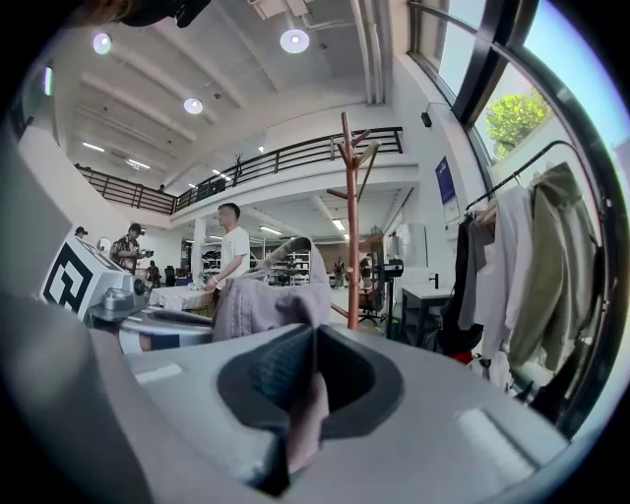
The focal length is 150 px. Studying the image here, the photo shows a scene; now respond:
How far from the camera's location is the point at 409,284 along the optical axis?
1.85 metres

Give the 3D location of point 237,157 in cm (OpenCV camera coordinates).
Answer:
(-223.1, -269.7, 349.6)

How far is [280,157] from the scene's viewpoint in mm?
2901

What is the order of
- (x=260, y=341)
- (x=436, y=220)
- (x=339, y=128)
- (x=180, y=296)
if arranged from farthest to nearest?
1. (x=339, y=128)
2. (x=436, y=220)
3. (x=180, y=296)
4. (x=260, y=341)

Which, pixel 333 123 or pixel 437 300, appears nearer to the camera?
pixel 437 300

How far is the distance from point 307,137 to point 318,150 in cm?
53.1

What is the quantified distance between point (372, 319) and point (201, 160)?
660.6 centimetres

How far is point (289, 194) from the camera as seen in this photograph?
255.9 centimetres

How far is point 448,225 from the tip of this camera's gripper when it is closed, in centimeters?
179.1

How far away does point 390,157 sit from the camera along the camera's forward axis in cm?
198.1

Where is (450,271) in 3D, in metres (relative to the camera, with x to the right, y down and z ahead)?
(1.371, 0.193, 1.225)

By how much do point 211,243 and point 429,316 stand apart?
4.65m

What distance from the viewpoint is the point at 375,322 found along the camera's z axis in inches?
111.52

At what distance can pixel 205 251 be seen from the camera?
11.654ft

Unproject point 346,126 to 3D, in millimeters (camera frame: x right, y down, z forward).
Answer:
(114, -493, 475)

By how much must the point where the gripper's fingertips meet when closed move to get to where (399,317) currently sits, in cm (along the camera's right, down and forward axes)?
(116.1, 86.0, 173.5)

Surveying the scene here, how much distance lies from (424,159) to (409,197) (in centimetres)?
95.7

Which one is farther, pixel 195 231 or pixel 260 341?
pixel 195 231

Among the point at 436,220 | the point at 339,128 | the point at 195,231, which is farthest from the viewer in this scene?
the point at 195,231

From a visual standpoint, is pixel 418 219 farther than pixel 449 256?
Yes

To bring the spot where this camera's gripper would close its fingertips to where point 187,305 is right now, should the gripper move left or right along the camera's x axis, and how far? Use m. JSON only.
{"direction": "left", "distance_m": 1.274}

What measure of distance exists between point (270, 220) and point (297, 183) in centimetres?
191.7

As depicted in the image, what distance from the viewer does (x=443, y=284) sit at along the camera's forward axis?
136.3 cm

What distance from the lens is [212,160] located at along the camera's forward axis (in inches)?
141.30

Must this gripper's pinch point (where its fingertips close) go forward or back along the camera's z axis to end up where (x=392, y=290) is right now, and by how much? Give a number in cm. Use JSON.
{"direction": "forward", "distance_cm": 108.6}

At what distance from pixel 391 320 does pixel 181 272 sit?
22.730 ft

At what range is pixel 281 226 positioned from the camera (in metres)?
4.45
